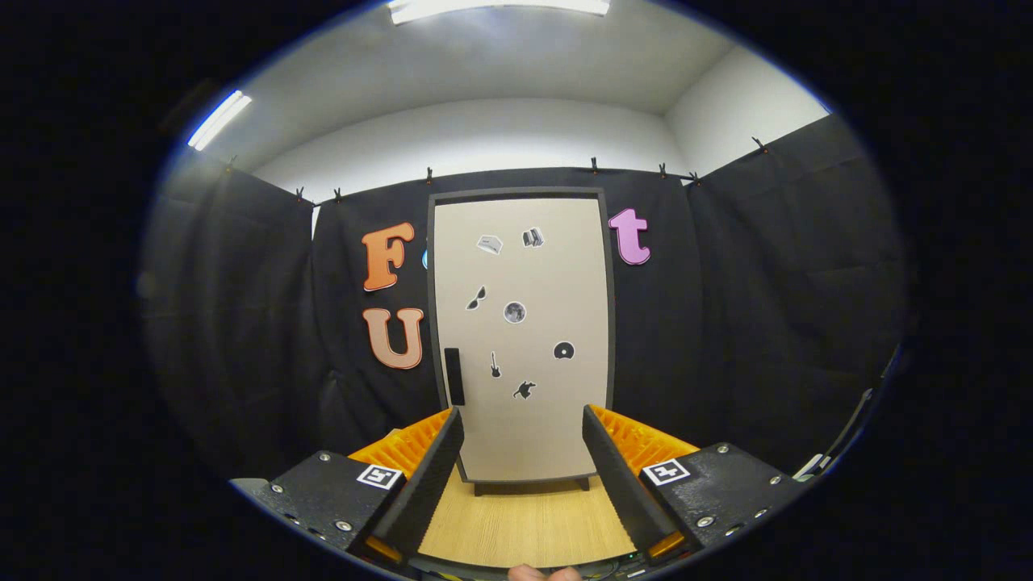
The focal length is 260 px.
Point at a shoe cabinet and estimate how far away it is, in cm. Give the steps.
Location: (523, 339)
Endpoints: (438, 338), (613, 333)
Size in pixels = √((613 - 438)² + (338 - 333)²) = 175 px
True size ≈ 36.0 cm
Distance from the camera = focal length × true size / size in pixels = 260 × 36.0 / 175 = 53.5 cm
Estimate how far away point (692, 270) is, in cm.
107.8
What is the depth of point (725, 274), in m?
0.954
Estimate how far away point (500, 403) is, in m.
0.522
